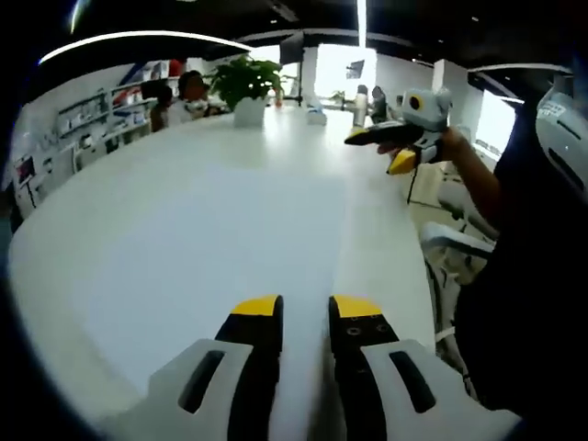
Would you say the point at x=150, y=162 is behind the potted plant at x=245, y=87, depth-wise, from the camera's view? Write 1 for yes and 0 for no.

0

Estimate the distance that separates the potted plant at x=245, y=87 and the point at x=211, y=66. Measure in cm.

Straight line: 600.1 centimeters.

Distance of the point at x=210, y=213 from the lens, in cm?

21.9 centimeters, roughly.

